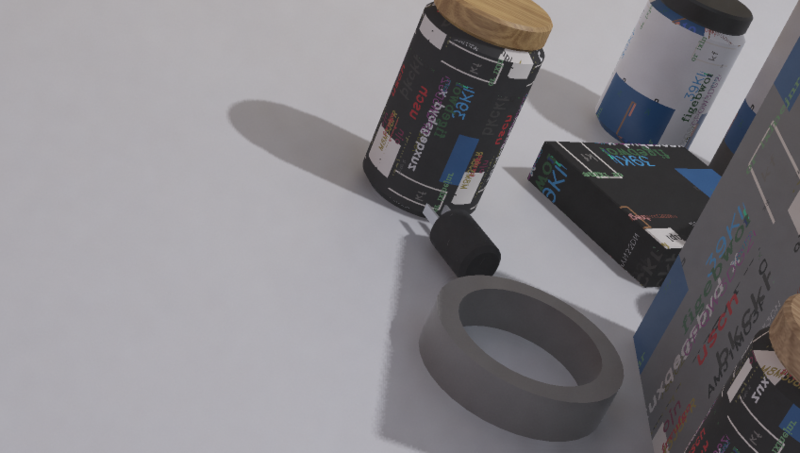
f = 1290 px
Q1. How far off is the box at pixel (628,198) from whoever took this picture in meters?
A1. 0.804

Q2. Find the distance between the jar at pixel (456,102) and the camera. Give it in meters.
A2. 0.707

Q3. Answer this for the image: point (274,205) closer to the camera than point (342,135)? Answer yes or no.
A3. Yes

